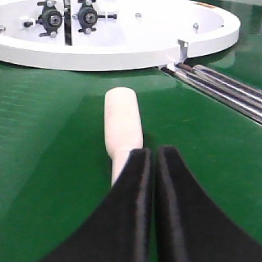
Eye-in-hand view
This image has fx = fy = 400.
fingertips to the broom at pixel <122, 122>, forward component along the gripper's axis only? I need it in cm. 26.7 centimetres
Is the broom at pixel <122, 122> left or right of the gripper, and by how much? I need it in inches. Left by 1.1 inches
